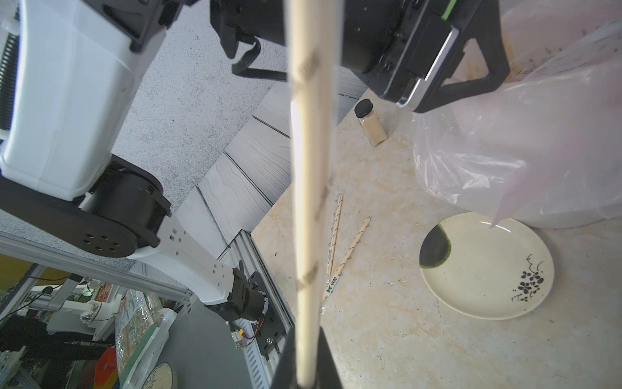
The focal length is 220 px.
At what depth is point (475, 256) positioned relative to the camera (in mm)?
325

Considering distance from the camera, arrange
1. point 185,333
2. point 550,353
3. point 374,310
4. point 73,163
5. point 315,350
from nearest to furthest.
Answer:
1. point 315,350
2. point 73,163
3. point 550,353
4. point 374,310
5. point 185,333

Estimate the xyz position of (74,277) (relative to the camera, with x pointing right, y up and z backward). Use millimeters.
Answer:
(-705, -197, -658)

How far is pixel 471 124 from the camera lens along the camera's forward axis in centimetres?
19.7

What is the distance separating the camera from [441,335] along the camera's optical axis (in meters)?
0.309

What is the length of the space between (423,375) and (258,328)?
1.084 feet

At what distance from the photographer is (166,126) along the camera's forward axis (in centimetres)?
53.4

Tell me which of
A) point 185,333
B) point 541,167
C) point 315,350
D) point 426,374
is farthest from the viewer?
point 185,333

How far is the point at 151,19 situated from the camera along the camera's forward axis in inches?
4.93

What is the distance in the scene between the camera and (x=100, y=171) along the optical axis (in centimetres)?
22.8

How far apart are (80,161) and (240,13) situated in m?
0.190

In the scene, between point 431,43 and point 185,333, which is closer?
point 431,43

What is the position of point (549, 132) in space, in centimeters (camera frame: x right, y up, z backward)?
(18.1, 5.2, -16.2)

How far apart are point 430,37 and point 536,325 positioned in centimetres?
33.3

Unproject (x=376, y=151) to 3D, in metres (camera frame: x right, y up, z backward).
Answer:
(0.177, 0.130, -0.555)

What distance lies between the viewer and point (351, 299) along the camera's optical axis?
411 millimetres

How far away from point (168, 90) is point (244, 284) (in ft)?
1.486

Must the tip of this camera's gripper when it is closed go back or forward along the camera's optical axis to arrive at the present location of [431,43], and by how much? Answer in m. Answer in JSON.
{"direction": "forward", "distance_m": 0.028}

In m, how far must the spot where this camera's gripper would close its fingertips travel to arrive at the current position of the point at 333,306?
0.359

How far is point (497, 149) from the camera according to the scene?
7.24 inches

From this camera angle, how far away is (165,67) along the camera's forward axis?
0.490m

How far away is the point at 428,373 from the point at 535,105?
314mm

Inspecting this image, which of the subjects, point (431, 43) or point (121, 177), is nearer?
point (431, 43)

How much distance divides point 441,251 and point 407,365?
16.7cm

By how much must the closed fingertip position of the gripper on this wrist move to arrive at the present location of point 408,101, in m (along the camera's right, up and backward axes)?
(0.065, 0.114, -0.045)

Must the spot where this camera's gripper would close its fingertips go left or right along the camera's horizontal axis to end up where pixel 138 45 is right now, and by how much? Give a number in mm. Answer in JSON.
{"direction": "left", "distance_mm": 106}

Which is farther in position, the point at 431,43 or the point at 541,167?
the point at 541,167
